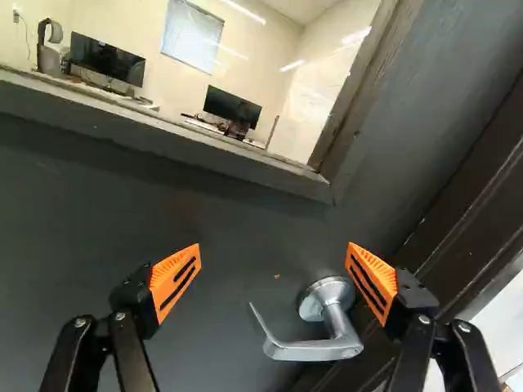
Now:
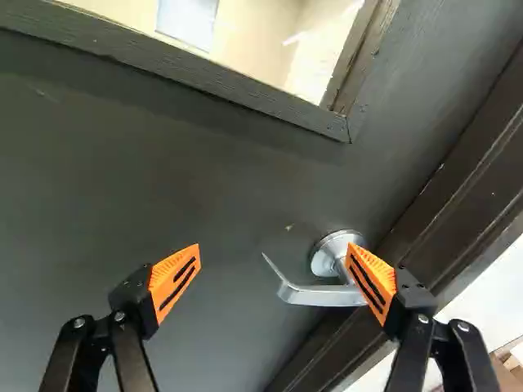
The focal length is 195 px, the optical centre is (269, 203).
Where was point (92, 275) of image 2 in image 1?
hidden
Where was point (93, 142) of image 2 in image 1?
[89, 208]
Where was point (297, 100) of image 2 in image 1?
[283, 171]
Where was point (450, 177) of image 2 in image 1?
[432, 232]
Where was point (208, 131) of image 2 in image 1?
[200, 196]
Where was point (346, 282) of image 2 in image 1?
[332, 334]
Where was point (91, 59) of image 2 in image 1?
[91, 139]
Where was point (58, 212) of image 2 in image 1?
[50, 269]
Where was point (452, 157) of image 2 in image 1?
[433, 212]
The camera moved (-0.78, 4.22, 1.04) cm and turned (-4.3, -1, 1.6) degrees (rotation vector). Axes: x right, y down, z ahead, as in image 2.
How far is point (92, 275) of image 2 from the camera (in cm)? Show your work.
Match in image 1: hidden, so can't triangulate
Depth ≈ 20.0 cm
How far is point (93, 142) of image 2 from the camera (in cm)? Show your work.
Match in image 1: (89, 208)
Lens distortion: small
With the camera's turn undone = (89, 208) rotated by (4.3, 1, -1.6) degrees = (95, 198)
Parallax in y = 198 − 142 = 56 px
Pixels from centre = 198 − 203 = -5 px
Depth = (focal length × move down − pixels from centre × move ahead) / parallax = (195 × 4.22 − (-5) × 1.04) / 56 = (822.9 − (-5.2)) / 56 = 828.1 / 56 = 14.8 cm
